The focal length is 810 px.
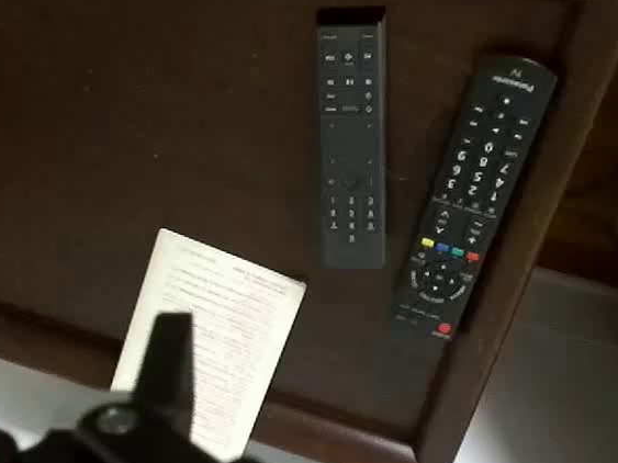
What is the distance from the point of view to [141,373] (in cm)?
12.9

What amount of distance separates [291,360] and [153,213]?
6.53 inches

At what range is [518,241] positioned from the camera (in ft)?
1.808

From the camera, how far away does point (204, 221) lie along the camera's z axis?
62.5 cm

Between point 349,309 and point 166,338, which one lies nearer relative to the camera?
point 166,338

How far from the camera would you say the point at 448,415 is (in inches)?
24.62

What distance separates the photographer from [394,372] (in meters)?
0.648

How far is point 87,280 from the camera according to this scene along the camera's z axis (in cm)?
67.1

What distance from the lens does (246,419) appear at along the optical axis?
0.657 metres

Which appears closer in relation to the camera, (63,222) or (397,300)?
(397,300)

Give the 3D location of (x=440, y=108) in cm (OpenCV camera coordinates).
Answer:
(8.8, -8.3, 55.0)

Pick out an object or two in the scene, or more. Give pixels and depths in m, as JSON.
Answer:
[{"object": "book", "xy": [245, 331], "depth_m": 0.640}, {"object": "black remote", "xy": [355, 145], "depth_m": 0.550}, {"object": "long remote", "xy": [472, 196], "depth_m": 0.545}]

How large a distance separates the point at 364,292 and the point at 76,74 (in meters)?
0.273

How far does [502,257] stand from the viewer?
561mm

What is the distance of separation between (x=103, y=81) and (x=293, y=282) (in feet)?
0.685

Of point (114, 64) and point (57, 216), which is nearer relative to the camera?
point (114, 64)

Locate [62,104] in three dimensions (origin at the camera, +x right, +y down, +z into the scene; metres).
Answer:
(-0.188, -0.097, 0.604)
